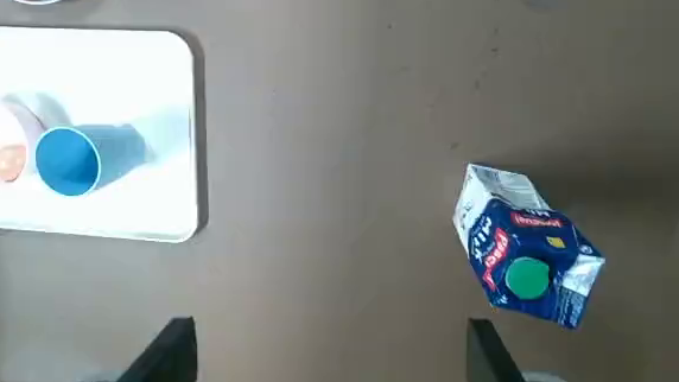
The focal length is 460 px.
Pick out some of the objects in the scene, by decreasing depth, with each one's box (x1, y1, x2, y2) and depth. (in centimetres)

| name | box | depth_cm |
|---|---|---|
| blue plastic cup | [36, 125, 147, 196] | 54.1 |
| blue milk carton | [453, 164, 604, 329] | 36.4 |

